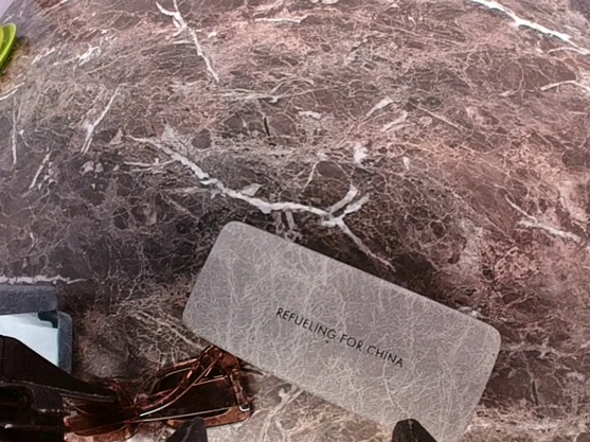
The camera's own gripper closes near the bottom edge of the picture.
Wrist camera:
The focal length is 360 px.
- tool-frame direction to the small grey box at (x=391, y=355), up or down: down
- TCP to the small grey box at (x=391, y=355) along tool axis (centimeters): 6.6
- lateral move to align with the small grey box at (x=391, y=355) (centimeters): right 4.4
